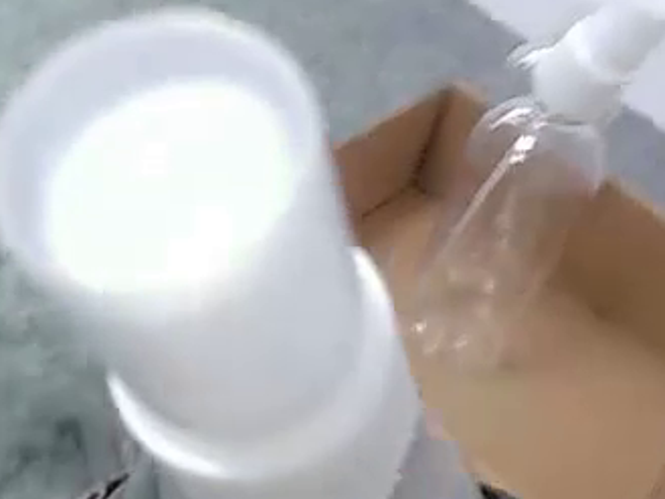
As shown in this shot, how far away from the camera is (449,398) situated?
1.024 feet

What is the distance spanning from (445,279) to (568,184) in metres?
0.068

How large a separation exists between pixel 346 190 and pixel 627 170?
0.180m

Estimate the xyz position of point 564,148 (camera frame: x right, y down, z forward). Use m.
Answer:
(0.070, -0.030, 0.274)

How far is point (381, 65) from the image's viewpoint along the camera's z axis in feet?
1.534

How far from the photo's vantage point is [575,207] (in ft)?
0.937

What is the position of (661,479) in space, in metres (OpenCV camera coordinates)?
(0.113, 0.079, 0.307)

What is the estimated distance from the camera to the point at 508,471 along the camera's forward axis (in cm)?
29.6

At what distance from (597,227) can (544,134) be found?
86 millimetres

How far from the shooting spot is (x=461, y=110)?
0.369m

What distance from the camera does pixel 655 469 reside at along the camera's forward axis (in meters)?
0.312

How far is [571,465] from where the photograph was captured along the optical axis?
0.304 metres

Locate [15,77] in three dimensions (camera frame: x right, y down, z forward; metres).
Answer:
(-0.131, -0.071, 0.387)

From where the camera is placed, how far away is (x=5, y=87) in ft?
1.251

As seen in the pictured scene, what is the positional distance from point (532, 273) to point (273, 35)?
0.703 ft

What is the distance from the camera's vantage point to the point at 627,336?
36.0cm

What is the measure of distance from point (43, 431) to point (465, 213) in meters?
0.151

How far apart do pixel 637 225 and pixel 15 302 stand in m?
0.223
